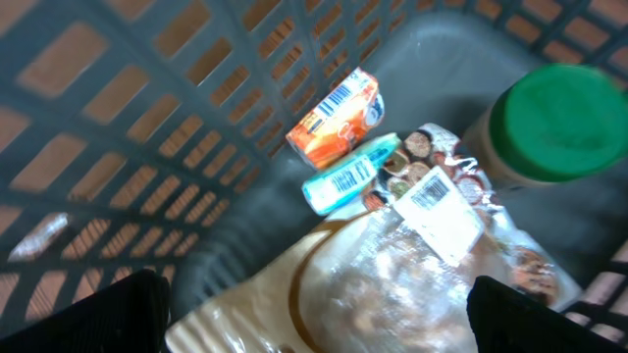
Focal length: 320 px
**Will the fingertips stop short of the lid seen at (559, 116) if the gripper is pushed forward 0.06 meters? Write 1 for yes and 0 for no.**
1

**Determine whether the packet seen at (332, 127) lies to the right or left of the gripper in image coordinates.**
right

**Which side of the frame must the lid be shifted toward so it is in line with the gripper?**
left

